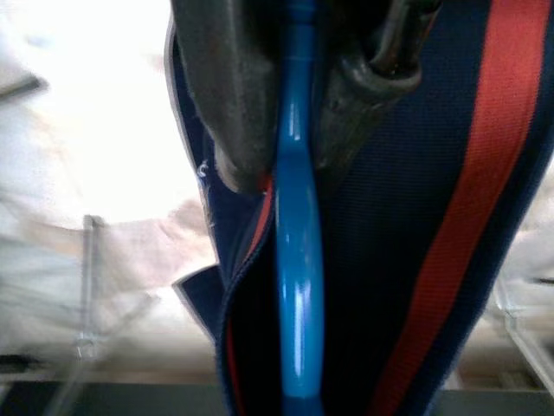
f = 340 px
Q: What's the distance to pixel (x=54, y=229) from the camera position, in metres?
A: Around 0.990 m.
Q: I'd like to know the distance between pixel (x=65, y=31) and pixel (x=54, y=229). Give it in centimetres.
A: Around 55.5 cm.
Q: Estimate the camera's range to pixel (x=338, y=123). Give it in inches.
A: Around 2.5 in.
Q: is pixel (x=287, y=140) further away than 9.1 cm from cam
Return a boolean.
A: False
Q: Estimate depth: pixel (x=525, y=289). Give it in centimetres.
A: Around 103.3 cm.
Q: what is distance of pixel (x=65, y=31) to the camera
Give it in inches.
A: Around 27.3 in.
